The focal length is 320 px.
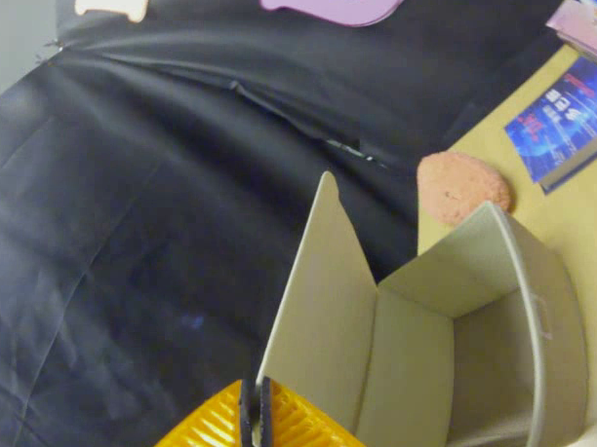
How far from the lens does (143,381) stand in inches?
16.56

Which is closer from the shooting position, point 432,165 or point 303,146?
point 432,165

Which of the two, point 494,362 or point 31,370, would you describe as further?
point 31,370

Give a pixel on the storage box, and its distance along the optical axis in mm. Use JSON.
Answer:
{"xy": [504, 334], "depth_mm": 308}

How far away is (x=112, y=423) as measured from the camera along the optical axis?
0.358m

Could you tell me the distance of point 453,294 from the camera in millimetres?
354

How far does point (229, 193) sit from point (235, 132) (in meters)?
0.216

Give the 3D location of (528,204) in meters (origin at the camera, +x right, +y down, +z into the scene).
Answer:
(0.357, -0.045, 0.403)

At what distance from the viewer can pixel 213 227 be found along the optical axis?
24.34 inches

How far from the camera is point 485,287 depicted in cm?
33.4

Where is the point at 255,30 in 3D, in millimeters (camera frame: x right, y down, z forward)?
(-88, -570, 670)

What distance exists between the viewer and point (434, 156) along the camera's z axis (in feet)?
1.705

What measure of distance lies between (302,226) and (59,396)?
62.8 centimetres

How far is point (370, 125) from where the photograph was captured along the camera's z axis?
805 millimetres

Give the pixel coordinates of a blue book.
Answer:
(571,130)

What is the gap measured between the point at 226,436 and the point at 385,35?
0.820 metres

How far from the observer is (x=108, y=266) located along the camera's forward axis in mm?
502

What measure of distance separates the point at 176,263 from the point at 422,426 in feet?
1.640

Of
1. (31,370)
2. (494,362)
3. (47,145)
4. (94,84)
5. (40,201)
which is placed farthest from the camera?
(94,84)
